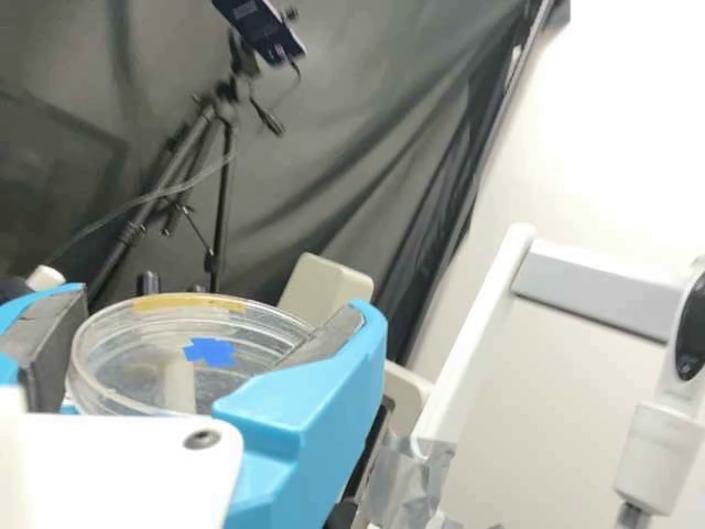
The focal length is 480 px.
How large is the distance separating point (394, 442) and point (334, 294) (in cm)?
14.2

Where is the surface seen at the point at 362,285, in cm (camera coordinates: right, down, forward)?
(0.6, 2.1, 45.7)

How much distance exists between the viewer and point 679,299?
31.7 cm

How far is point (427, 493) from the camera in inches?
13.36

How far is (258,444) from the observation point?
7.1 centimetres

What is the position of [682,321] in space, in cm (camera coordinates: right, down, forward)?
(19.8, 3.5, 29.6)

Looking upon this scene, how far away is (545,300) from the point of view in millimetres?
365

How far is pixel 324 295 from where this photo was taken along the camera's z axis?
1.436 ft

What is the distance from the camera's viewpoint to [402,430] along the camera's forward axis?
37.0 cm

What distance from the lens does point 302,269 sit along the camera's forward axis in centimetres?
45.6

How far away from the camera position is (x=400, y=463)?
1.116ft

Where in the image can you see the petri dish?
[148,362]

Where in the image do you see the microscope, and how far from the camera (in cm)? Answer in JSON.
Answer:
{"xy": [325, 285], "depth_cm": 44.0}
